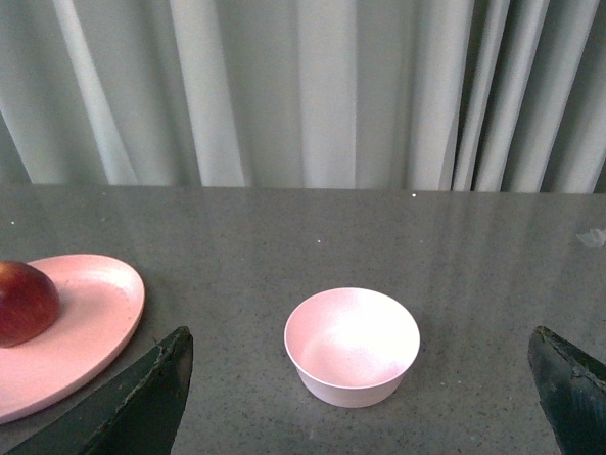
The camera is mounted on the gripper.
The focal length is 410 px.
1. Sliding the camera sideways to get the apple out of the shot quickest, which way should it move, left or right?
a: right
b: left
a
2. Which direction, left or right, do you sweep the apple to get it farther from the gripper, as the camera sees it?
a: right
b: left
b
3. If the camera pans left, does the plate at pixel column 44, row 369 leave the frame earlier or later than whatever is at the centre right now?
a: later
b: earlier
a
